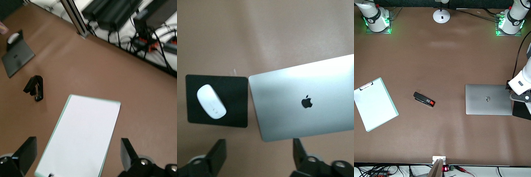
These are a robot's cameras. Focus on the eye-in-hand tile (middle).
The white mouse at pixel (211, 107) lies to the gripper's left.
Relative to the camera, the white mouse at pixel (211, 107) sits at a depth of 43.4 cm.
